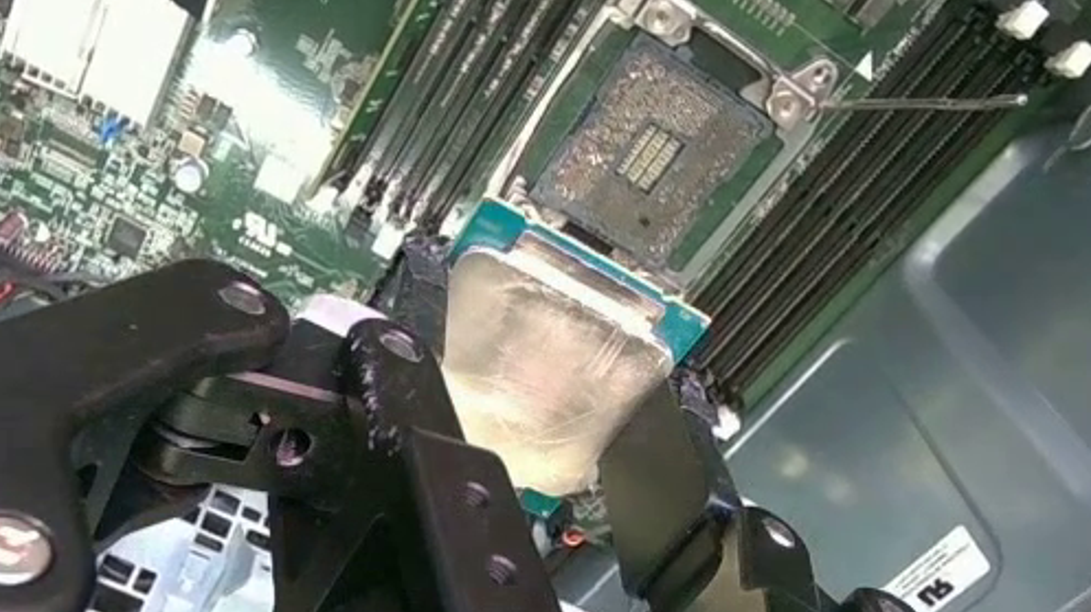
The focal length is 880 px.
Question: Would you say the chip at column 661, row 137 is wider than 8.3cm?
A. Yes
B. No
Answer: B

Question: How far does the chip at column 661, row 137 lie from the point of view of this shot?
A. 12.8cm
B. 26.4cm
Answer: B

